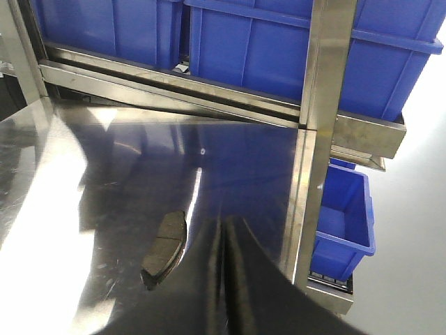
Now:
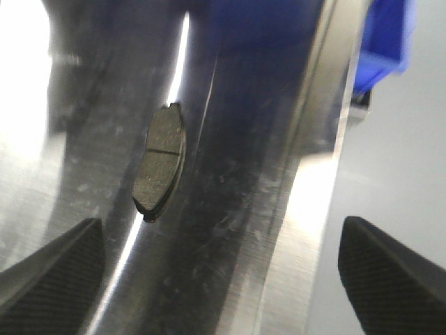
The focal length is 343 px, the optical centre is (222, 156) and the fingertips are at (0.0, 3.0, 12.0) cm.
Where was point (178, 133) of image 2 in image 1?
[181, 227]
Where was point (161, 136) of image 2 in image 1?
[168, 228]
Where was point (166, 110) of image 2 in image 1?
[174, 213]
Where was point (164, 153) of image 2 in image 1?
[169, 239]
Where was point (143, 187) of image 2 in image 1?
[151, 260]
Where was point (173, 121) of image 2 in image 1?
[178, 219]
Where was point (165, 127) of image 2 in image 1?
[172, 223]
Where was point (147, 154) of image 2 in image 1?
[156, 239]
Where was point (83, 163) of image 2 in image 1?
[105, 250]
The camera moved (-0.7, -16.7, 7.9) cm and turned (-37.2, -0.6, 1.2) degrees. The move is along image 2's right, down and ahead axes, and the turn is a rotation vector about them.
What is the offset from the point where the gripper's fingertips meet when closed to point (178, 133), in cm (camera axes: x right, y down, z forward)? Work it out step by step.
In image 1: (181, 227)
Lens distortion: small
Without the rotation = (181, 227) rotated by (37.2, 0.6, -1.2) degrees = (181, -7)
Shift in y = -7 - 133 = -140 px
Pixels from centre = -7 - 156 = -163 px
Depth = (focal length * move down - pixels from centre * move ahead) / shift = (343 * (-16.7) - (-163) * 7.9) / (-140) = (-5728.1 - (-1287.7)) / (-140) = -4440.4 / (-140) = 31.7 cm
Right of the camera = (x - centre x) * depth / focal length = (178 - 222) * 31.7 / 343 = -4.1 cm
Down from the camera = (y - centre y) * depth / focal length = (133 - 156) * 31.7 / 343 = -2.1 cm
From the fingertips = (right, down, depth) - fingertips = (-4.1, -2.1, 31.7) - (0.0, 3.0, 12.0) = (-4.1, -5.1, 19.7) cm
Is that point where the fingertips would close? no
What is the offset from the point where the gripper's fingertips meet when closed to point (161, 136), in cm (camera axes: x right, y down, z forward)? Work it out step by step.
In image 1: (168, 228)
Lens distortion: small
Without the rotation = (168, 228) rotated by (37.2, 0.6, -1.2) degrees = (167, -5)
Shift in y = -5 - 136 = -141 px
Pixels from centre = -5 - 156 = -161 px
Depth = (focal length * move down - pixels from centre * move ahead) / shift = (343 * (-16.7) - (-161) * 7.9) / (-141) = (-5728.1 - (-1271.9)) / (-141) = -4456.2 / (-141) = 31.6 cm
Right of the camera = (x - centre x) * depth / focal length = (161 - 222) * 31.6 / 343 = -5.6 cm
Down from the camera = (y - centre y) * depth / focal length = (136 - 156) * 31.6 / 343 = -1.8 cm
From the fingertips = (right, down, depth) - fingertips = (-5.6, -1.8, 31.6) - (0.0, 3.0, 12.0) = (-5.6, -4.8, 19.6) cm
Is that point where the fingertips would close? no
